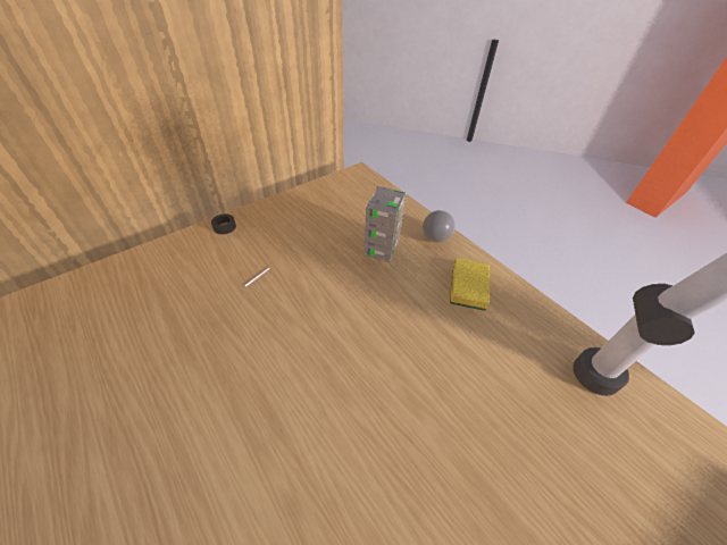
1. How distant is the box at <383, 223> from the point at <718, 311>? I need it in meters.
2.061
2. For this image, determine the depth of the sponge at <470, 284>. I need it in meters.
0.702
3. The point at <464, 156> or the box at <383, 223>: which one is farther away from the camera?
point at <464, 156>
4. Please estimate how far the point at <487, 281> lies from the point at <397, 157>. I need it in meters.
2.172
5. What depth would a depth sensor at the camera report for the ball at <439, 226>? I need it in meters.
0.767
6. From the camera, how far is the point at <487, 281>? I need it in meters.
0.710
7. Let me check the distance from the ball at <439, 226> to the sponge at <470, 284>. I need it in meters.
0.145
